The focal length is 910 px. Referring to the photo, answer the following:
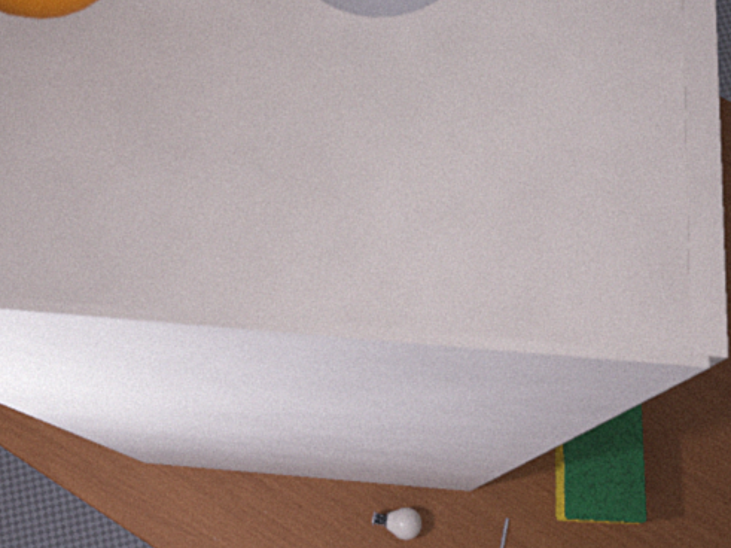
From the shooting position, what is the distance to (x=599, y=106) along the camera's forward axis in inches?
12.12

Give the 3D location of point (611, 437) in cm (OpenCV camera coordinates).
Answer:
(22.7, 15.1, 84.1)

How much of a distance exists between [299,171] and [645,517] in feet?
2.103

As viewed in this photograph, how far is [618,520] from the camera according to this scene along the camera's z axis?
81.9cm

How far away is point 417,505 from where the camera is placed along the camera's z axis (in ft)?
2.824

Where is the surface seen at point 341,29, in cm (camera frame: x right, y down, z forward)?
(-0.8, -8.5, 31.6)

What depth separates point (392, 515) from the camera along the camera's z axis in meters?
0.837

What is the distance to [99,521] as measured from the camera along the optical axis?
163.1 centimetres

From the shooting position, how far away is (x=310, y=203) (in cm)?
29.7

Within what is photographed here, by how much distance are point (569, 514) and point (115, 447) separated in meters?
0.405

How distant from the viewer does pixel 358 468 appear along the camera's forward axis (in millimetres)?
731

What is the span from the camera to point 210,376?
1.217ft
